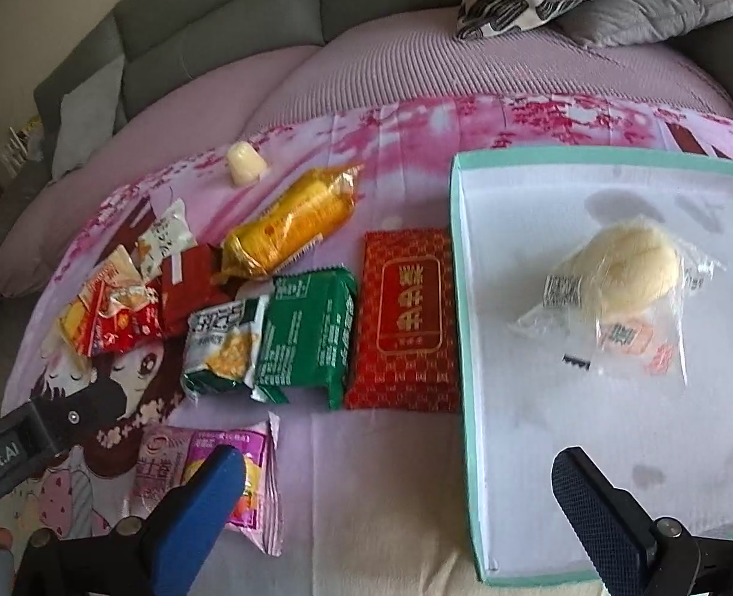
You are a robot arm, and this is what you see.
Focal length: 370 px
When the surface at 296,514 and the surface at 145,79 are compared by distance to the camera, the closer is the surface at 296,514.
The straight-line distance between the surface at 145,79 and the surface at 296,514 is 1334 millimeters.
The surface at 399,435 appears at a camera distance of 163 millimeters.
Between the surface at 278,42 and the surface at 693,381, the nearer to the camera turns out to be the surface at 693,381.
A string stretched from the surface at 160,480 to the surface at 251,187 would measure 269 millimeters.
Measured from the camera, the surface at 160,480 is 150 millimeters away.
